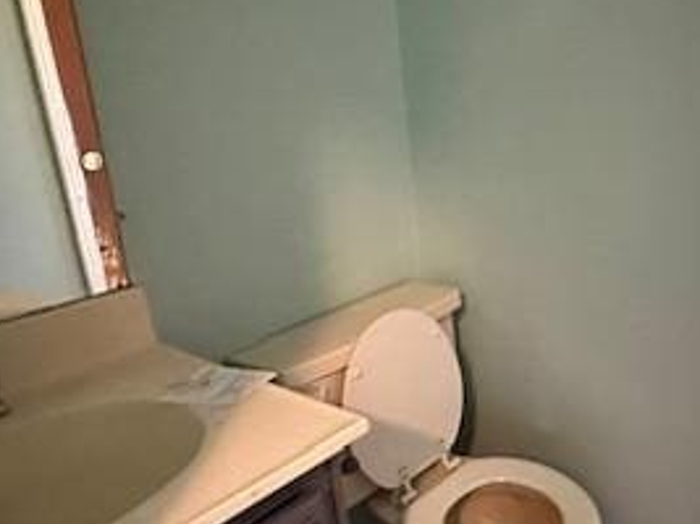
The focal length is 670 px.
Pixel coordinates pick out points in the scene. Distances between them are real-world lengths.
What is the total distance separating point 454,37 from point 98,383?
1.01m

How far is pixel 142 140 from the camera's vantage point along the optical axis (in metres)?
1.39

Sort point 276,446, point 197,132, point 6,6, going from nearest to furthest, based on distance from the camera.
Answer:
point 276,446, point 6,6, point 197,132

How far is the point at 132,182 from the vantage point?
1.39m

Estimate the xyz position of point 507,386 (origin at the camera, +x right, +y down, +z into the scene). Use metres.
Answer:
(0.43, 0.33, 1.75)

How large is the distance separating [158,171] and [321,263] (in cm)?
42

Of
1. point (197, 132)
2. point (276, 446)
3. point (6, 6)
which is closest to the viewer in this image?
point (276, 446)

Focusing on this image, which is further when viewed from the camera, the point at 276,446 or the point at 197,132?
the point at 197,132

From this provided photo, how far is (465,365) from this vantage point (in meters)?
1.85

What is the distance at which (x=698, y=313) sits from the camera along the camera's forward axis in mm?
1282

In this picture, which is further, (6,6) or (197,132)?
(197,132)

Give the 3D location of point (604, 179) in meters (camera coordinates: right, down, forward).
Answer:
(0.55, -0.18, 1.37)

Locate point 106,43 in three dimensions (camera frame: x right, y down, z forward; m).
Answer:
(-0.39, -0.38, 1.32)

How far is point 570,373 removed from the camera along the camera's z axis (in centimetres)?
158

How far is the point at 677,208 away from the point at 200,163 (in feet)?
3.16

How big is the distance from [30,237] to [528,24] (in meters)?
1.01

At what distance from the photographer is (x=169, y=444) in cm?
112

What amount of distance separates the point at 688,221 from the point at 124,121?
108 centimetres

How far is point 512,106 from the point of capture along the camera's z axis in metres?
1.50

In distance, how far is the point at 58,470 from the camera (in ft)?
3.82

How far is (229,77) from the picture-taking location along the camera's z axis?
1458 millimetres

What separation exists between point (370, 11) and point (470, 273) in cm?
69

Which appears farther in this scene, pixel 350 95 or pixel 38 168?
pixel 350 95
